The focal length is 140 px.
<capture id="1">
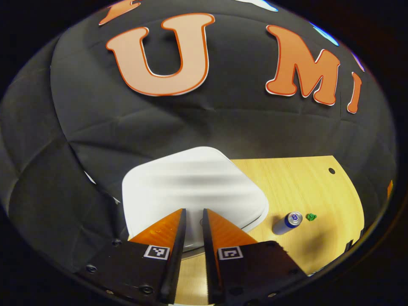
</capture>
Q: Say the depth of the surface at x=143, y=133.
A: The range from the camera to the surface at x=143, y=133 is 52.4 cm.
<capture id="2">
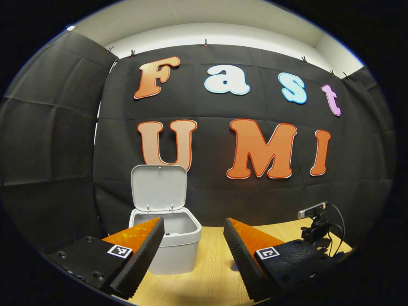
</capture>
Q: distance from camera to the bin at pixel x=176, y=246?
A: Measured from the camera, the bin at pixel x=176, y=246 is 31.3 cm away.
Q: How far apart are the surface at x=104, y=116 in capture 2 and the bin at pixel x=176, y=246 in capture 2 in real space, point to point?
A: The distance from the surface at x=104, y=116 in capture 2 to the bin at pixel x=176, y=246 in capture 2 is 94.7 cm.
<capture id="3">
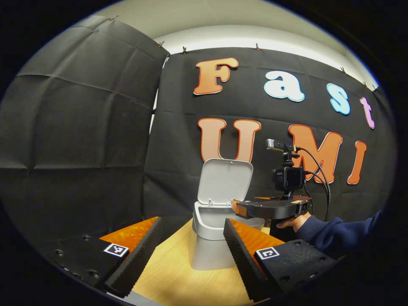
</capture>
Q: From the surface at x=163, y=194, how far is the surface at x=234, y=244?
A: The vector from the surface at x=163, y=194 to the surface at x=234, y=244 has a length of 86.8 cm.
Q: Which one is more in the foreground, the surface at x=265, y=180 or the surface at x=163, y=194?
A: Depth-wise, of the surface at x=265, y=180 and the surface at x=163, y=194, the nearer is the surface at x=265, y=180.
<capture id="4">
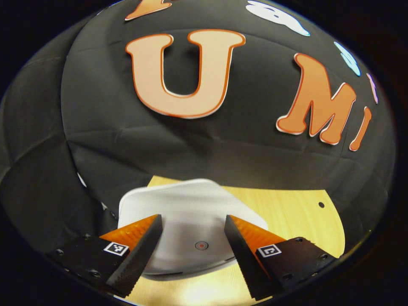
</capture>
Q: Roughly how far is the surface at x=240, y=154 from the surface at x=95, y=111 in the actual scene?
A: The 3D distance between the surface at x=240, y=154 and the surface at x=95, y=111 comes to 57.6 cm.
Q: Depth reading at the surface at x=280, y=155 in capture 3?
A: The camera is separated from the surface at x=280, y=155 in capture 3 by 65.6 cm.
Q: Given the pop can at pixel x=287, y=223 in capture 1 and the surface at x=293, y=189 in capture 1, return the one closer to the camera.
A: Of the two, the pop can at pixel x=287, y=223 in capture 1 and the surface at x=293, y=189 in capture 1, the one nearest the camera is the pop can at pixel x=287, y=223 in capture 1.
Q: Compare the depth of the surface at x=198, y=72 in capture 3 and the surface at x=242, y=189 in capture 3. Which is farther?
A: Of the surface at x=198, y=72 in capture 3 and the surface at x=242, y=189 in capture 3, the one farther from the camera is the surface at x=198, y=72 in capture 3.
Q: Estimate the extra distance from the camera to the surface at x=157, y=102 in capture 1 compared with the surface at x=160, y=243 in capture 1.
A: Along the optical axis, the surface at x=157, y=102 in capture 1 is offset behind the surface at x=160, y=243 in capture 1 by 35.9 cm.
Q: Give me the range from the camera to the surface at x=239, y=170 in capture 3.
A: The camera's distance to the surface at x=239, y=170 in capture 3 comes out to 54.4 cm.
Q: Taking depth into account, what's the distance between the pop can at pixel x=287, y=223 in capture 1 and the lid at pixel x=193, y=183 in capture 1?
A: The direct distance between the pop can at pixel x=287, y=223 in capture 1 and the lid at pixel x=193, y=183 in capture 1 works out to 35.4 cm.
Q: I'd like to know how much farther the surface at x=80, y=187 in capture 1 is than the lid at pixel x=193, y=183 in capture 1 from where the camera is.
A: Depth-wise, the surface at x=80, y=187 in capture 1 exceeds the lid at pixel x=193, y=183 in capture 1 by 21.2 cm.
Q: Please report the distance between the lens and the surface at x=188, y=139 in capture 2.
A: The camera's distance to the surface at x=188, y=139 in capture 2 comes out to 69.4 cm.
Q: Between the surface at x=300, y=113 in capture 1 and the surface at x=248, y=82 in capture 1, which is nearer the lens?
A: The surface at x=248, y=82 in capture 1 and the surface at x=300, y=113 in capture 1 differ in depth, and the closer of them is the surface at x=248, y=82 in capture 1.
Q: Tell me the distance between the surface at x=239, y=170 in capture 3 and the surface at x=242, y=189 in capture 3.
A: The surface at x=242, y=189 in capture 3 lies at a distance from the surface at x=239, y=170 in capture 3 of about 10.3 cm.
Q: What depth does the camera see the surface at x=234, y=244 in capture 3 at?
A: Seen from the camera, the surface at x=234, y=244 in capture 3 lies at a depth of 9.4 cm.
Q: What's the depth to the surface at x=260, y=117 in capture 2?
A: The depth at the surface at x=260, y=117 in capture 2 is 65.8 cm.
